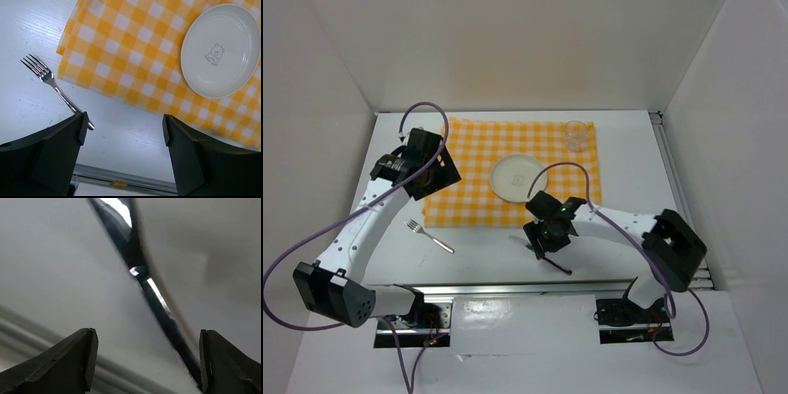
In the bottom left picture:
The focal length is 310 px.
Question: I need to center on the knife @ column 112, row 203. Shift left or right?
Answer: Left, no doubt.

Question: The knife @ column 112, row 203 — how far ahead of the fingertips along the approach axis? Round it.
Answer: Estimated 0.05 metres.

